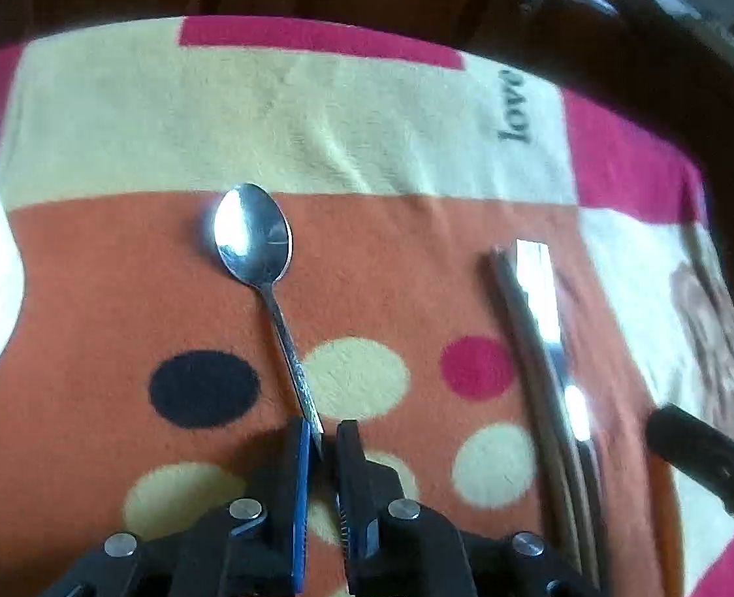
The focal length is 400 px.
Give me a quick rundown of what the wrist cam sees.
A black gripper reaches in from the bottom of the view, with its jaws at the handle of a metal spoon. To the right is a long, shiny metal object, and a white edge of something shows at the far left. Everything is on a colorful cloth with orange, cream and pink areas and dots.
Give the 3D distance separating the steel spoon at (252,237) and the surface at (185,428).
About 76 millimetres.
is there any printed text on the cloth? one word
Yes
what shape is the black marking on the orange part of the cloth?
Round, like a large dot
